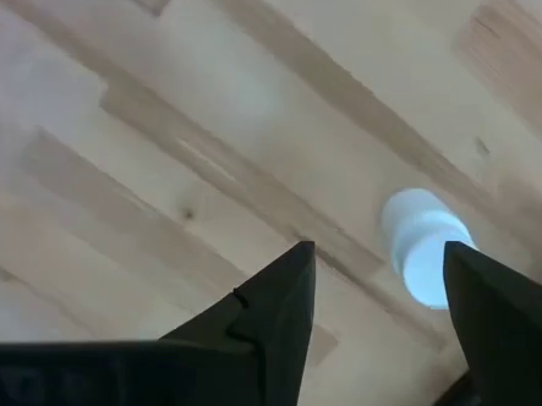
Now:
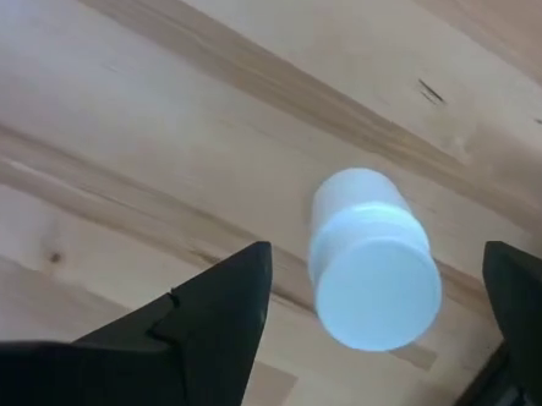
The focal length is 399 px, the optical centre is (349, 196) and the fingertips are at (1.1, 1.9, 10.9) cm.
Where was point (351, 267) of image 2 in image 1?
[422, 260]
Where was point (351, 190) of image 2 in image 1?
[419, 205]
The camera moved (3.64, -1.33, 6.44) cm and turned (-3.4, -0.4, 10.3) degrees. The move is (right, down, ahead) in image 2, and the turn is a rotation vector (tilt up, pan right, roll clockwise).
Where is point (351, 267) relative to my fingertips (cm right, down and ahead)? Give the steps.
Same point in image 1: (422, 260)
Lens distortion: small
Without the rotation = (422, 260) rotated by (3.4, 0.4, -10.3) degrees = (432, 222)
Shift in x = 432 − 351 = 81 px
Pixels from centre = 432 − 349 = 83 px
Depth = (focal length × move right − pixels from centre × move ahead) / shift = (399 × 3.64 − 83 × 6.44) / 81 = (1452.36 − 534.52) / 81 = 917.84 / 81 = 11.3 cm
Right of the camera = (x − centre x) × depth / focal length = (351 − 349) × 11.3 / 399 = 0.1 cm
Down from the camera = (y − centre y) × depth / focal length = (267 − 196) × 11.3 / 399 = 2.0 cm
Offset = (right, down, depth) − fingertips = (0.1, 2.0, 11.3) − (1.1, 1.9, 10.9) = (-1.0, 0.1, 0.4) cm
If I closed now, would that point be between the fingertips? yes
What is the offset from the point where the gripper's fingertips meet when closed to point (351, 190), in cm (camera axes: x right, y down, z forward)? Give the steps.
Same point in image 1: (419, 205)
Lens distortion: small
Without the rotation = (419, 205) rotated by (3.4, 0.4, -10.3) degrees = (420, 168)
Shift in x = 420 − 351 = 69 px
Pixels from centre = 420 − 349 = 71 px
Depth = (focal length × move right − pixels from centre × move ahead) / shift = (399 × 3.64 − 71 × 6.44) / 69 = (1452.36 − 457.24) / 69 = 995.12 / 69 = 14.4 cm
Right of the camera = (x − centre x) × depth / focal length = (351 − 349) × 14.4 / 399 = 0.1 cm
Down from the camera = (y − centre y) × depth / focal length = (190 − 196) × 14.4 / 399 = -0.2 cm
Offset = (right, down, depth) − fingertips = (0.1, -0.2, 14.4) − (1.1, 1.9, 10.9) = (-1.0, -2.1, 3.5) cm
If I closed now, would that point be between the fingertips? no
